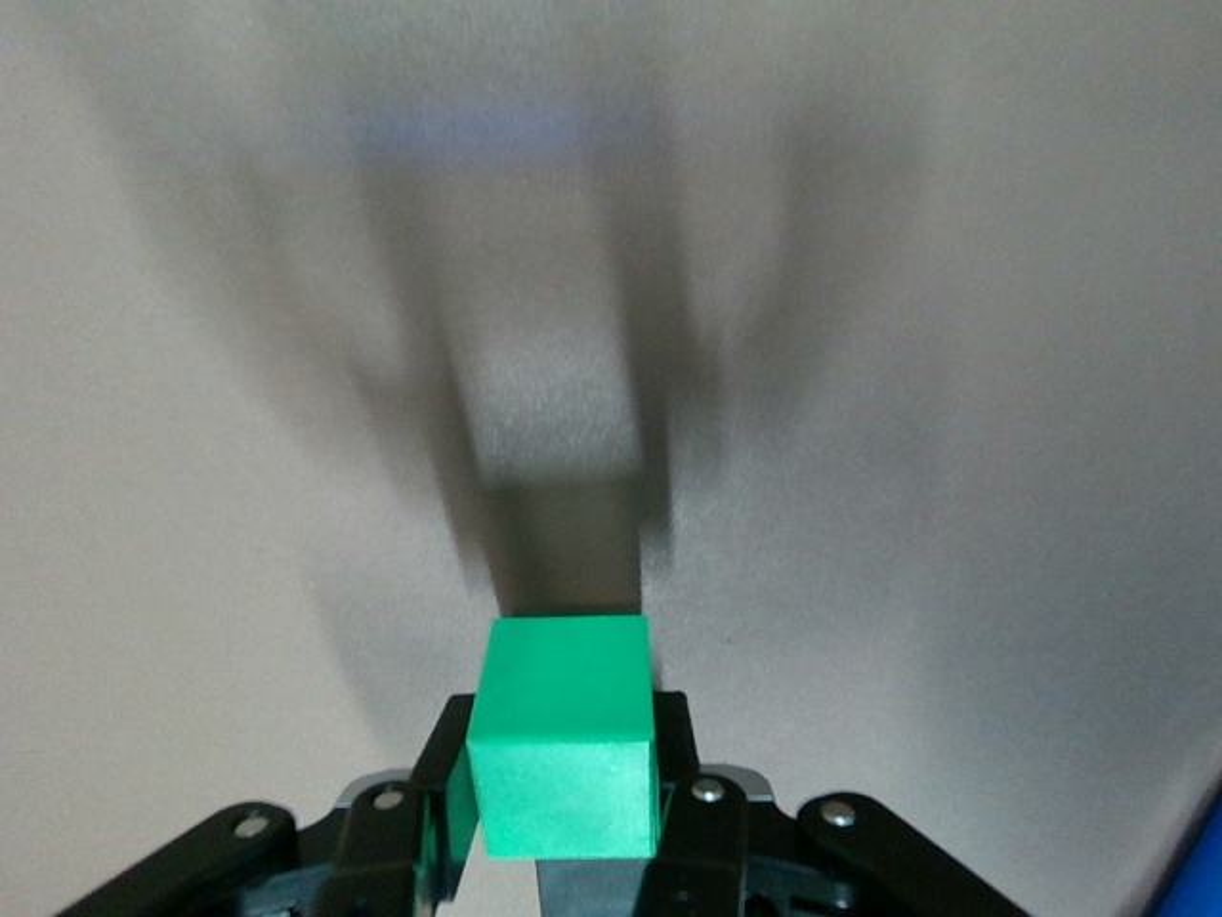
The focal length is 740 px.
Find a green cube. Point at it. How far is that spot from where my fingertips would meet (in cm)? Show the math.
Where the fingertips would meet: pixel (567, 730), depth ≈ 16.4 cm
Green cube: pixel (562, 746), depth ≈ 13.6 cm
Forward = object depth - fingertip depth = 13.6 - 16.4 = -2.8 cm
Right of the fingertips ≈ 0.1 cm
Down from the fingertips ≈ -0.7 cm
Straight-line distance = √(forward² + right² + down²) = √((-2.8)² + 0.1² + (-0.7)²) = 2.9 cm
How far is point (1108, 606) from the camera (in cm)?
19.6
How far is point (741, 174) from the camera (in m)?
0.14
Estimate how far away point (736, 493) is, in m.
0.17
